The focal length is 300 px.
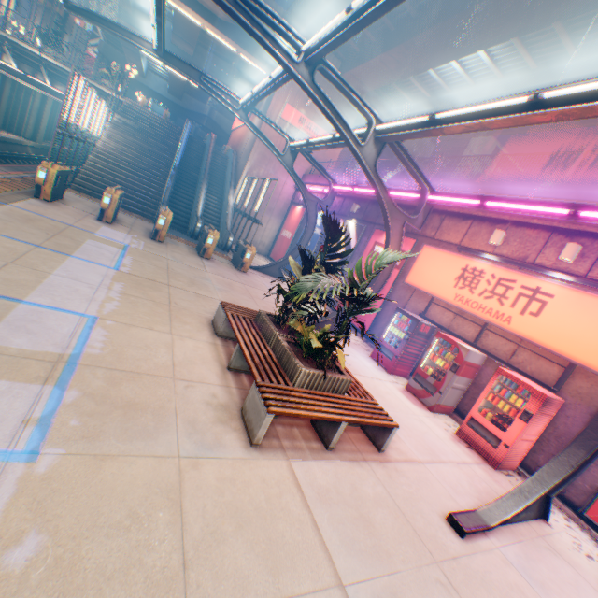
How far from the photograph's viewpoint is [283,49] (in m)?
7.30

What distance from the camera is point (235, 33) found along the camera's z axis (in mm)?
20031

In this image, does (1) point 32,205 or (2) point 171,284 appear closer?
(2) point 171,284

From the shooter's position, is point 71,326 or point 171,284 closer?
point 71,326

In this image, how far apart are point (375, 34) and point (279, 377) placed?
22219mm

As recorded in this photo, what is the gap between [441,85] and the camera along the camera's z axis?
62.6ft

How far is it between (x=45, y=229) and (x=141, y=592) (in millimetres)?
9352

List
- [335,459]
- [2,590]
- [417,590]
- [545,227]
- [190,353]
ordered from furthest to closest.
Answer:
[545,227] → [190,353] → [335,459] → [417,590] → [2,590]

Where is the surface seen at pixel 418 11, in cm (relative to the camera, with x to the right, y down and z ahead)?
(604, -1456, 1515)

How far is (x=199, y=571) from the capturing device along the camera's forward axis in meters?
2.49

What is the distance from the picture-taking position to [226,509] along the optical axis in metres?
3.09

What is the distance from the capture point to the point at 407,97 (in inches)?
867

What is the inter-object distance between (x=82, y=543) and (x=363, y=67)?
79.0 feet

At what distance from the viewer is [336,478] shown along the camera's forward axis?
423 cm

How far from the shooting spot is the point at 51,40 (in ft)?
63.4

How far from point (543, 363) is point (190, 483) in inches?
329

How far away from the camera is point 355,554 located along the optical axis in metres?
3.27

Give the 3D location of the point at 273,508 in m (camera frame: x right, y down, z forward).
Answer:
(-0.29, 2.35, 3.34)

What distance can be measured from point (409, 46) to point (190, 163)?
51.5 ft

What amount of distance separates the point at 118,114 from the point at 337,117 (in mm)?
18823

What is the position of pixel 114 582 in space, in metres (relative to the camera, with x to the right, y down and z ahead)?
(-1.36, 2.08, 2.20)

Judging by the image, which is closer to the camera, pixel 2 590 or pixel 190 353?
pixel 2 590

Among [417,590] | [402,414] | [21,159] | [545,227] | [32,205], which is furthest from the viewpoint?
[21,159]
